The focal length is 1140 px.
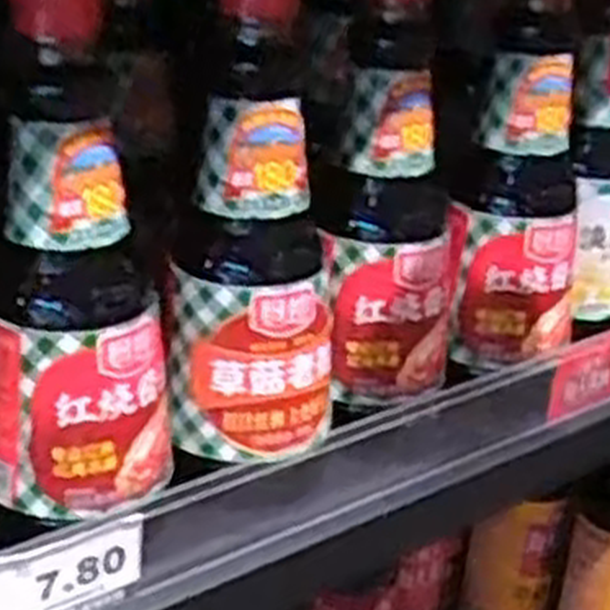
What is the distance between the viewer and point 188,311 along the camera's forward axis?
17.37 inches

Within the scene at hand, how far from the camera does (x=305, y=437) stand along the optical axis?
460 mm

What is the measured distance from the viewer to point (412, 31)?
0.460m

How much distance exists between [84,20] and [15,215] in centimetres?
6.9

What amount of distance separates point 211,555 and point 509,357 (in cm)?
18.5

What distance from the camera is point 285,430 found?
0.455 metres

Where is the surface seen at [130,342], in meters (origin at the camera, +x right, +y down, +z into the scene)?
(-0.062, 0.013, 0.401)

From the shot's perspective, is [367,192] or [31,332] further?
[367,192]

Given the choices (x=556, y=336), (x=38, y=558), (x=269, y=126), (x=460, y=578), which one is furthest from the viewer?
(x=460, y=578)

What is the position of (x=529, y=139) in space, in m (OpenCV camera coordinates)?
(0.099, -0.073, 0.518)

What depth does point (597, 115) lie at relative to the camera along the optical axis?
0.571 m

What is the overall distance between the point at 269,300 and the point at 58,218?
90 millimetres

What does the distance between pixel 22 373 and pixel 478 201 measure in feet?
0.766

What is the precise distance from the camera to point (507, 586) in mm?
759

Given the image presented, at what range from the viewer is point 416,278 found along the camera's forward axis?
0.492 m

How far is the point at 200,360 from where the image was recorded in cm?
44.3

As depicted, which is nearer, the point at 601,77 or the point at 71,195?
the point at 71,195

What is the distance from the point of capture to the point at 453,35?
69.5cm

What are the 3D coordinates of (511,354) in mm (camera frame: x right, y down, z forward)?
(97, 23, 545)

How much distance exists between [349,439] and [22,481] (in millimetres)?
135

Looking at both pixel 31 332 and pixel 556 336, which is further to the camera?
pixel 556 336

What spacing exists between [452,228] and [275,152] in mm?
130

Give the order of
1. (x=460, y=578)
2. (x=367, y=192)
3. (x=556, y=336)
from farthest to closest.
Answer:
(x=460, y=578)
(x=556, y=336)
(x=367, y=192)
